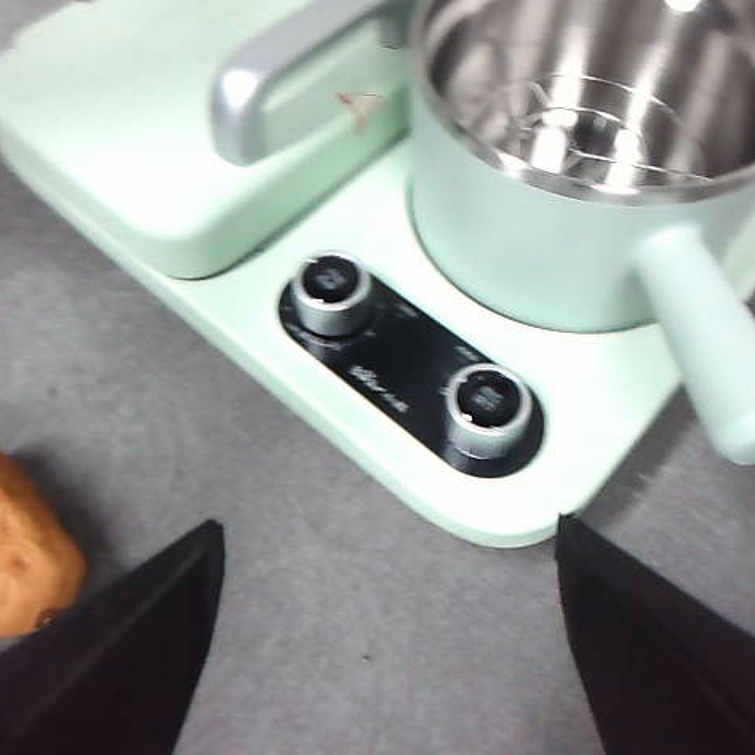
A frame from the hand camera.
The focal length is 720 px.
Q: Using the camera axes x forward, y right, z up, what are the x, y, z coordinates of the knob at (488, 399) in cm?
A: [28.3, 3.9, -1.2]
